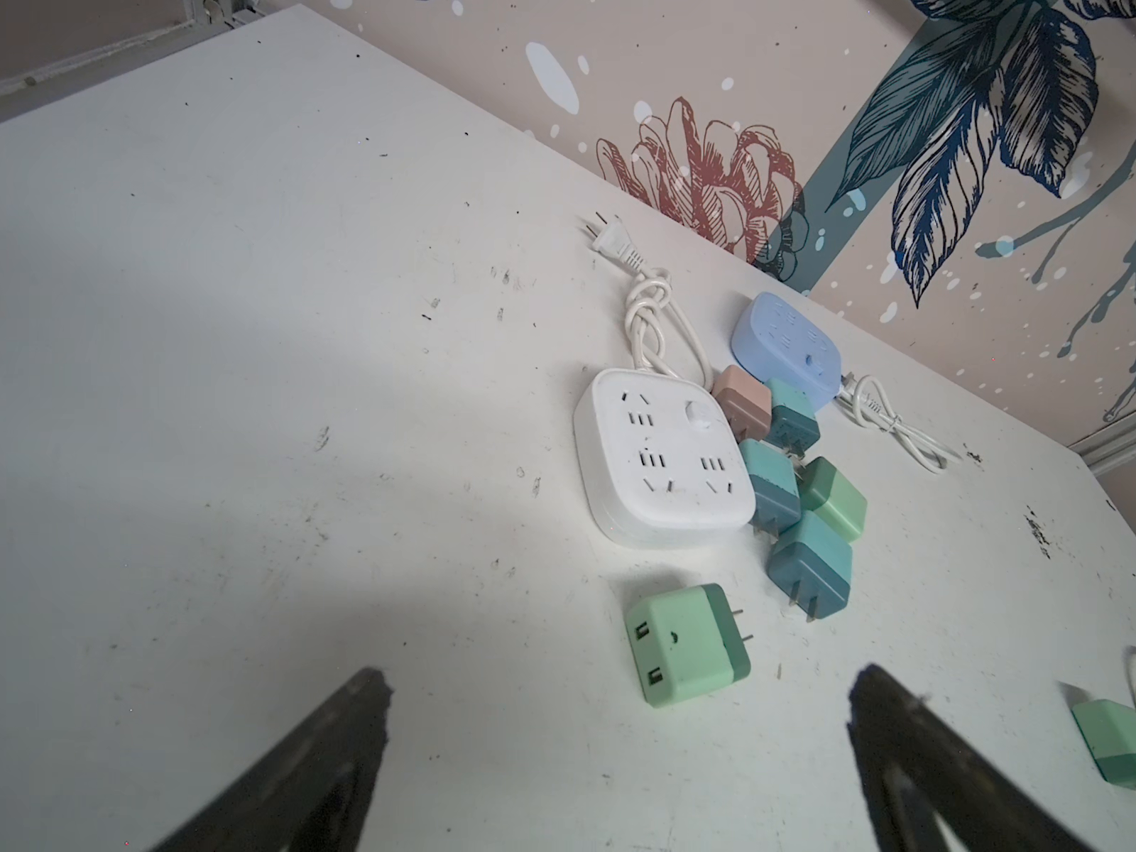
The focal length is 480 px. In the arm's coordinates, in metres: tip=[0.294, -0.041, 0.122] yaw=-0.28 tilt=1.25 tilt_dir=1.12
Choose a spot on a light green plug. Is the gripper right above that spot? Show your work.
Light green plug: pixel (682, 645)
Where the gripper would land: (463, 779)
Offset right in the picture ~ 0.078 m
Offset up in the picture ~ 0.045 m
Picture right, in the arm's axes = (cos(yaw), sin(yaw)) = (cos(-0.28), sin(-0.28)) = (0.961, -0.276)
Picture up, in the arm's axes = (-sin(yaw), cos(yaw)) = (0.276, 0.961)
Move = offset right * picture right + offset up * picture up = 0.078 * (0.961, -0.276) + 0.045 * (0.276, 0.961) = (0.087, 0.022) m
New position = tip + move = (0.294, -0.041) + (0.087, 0.022) = (0.381, -0.019) m
Distance to move = sqrt(0.087**2 + 0.022**2) = 0.090 m
Lined up (within 0.02 m)? 0.090 >= 0.02, so no
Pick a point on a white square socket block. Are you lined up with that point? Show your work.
White square socket block: pixel (657, 456)
Where the gripper would land: (463, 779)
Offset right in the picture ~ 0.068 m
Offset up in the picture ~ 0.133 m
Picture right, in the arm's axes = (cos(yaw), sin(yaw)) = (cos(-0.28), sin(-0.28)) = (0.961, -0.276)
Picture up, in the arm's axes = (-sin(yaw), cos(yaw)) = (0.276, 0.961)
Move = offset right * picture right + offset up * picture up = 0.068 * (0.961, -0.276) + 0.133 * (0.276, 0.961) = (0.102, 0.109) m
New position = tip + move = (0.294, -0.041) + (0.102, 0.109) = (0.396, 0.068) m
Distance to move = sqrt(0.102**2 + 0.109**2) = 0.149 m
Lined up (within 0.02 m)? 0.149 >= 0.02, so no
